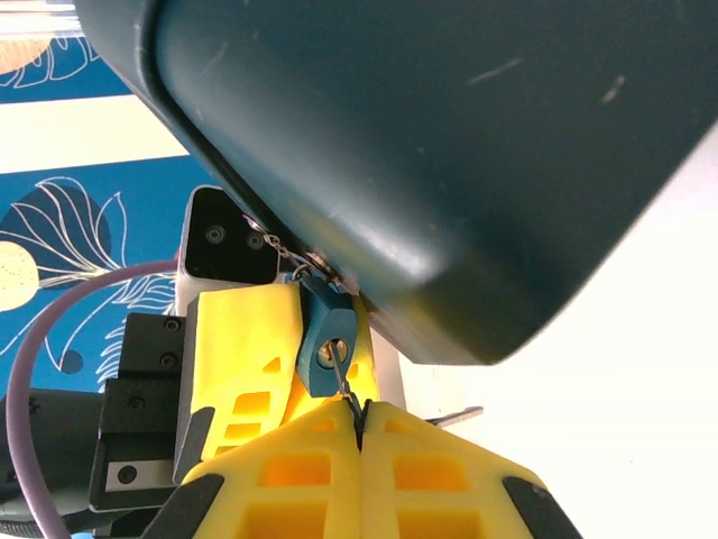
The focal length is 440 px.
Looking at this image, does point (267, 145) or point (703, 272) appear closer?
point (267, 145)

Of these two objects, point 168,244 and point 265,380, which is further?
point 168,244

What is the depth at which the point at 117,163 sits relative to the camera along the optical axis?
0.691m

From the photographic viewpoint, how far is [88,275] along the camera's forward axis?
0.670 metres

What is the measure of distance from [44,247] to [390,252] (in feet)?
2.555

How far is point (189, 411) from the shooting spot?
4.60 inches

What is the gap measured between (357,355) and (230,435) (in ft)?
0.142

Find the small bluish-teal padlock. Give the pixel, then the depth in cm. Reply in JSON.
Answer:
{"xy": [323, 352], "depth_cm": 11.0}

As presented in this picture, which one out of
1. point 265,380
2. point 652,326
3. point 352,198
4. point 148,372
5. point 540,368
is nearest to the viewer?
point 352,198

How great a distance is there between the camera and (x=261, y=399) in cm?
12.0

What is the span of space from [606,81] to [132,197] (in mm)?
755

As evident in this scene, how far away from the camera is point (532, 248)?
4.3 centimetres

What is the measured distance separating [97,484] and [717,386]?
230 millimetres

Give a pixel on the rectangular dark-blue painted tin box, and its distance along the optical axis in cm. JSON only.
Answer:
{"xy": [449, 147], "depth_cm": 4.4}

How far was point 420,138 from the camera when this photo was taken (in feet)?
0.146

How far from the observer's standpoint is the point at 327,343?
0.110 m

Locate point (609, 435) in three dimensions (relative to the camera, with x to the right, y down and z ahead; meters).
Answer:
(0.134, 0.088, 0.232)

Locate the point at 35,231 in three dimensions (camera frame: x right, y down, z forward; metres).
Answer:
(-0.488, -0.057, 0.663)

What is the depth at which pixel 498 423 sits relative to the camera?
0.362 meters

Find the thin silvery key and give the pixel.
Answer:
[344, 387]
